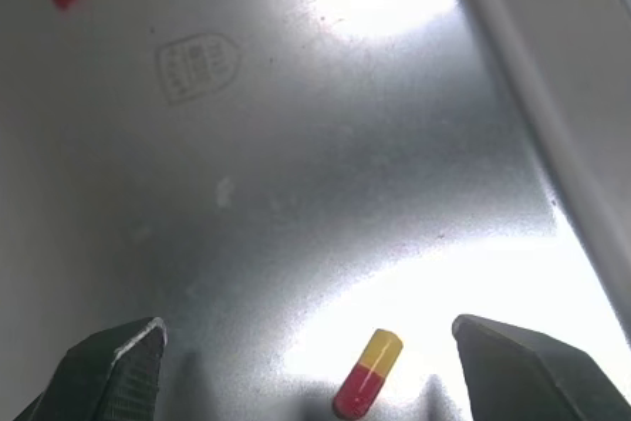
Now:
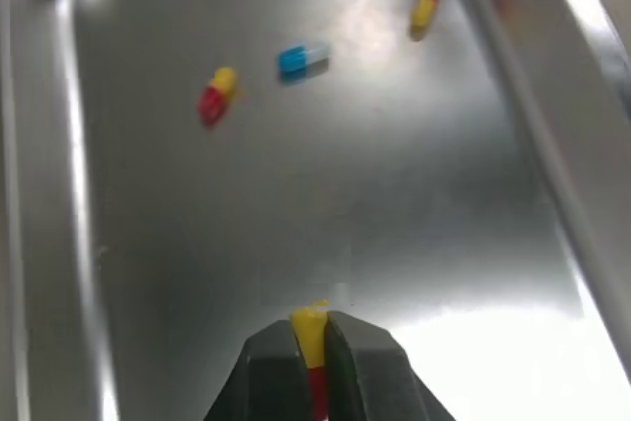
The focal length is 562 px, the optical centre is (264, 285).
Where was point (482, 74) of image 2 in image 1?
out of view
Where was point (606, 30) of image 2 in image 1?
out of view
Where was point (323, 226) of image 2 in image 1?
[195, 127]
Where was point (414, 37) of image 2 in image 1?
out of view
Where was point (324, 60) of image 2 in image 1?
out of view
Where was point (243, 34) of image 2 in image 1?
out of view
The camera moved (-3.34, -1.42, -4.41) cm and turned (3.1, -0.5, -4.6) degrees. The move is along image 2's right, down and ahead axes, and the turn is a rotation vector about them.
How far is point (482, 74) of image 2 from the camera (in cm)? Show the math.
Same point in image 1: out of view, so can't triangulate
Estimated depth ~ 19.9 cm
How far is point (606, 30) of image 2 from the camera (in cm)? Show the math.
Same point in image 1: out of view, so can't triangulate
Estimated depth ~ 17.5 cm
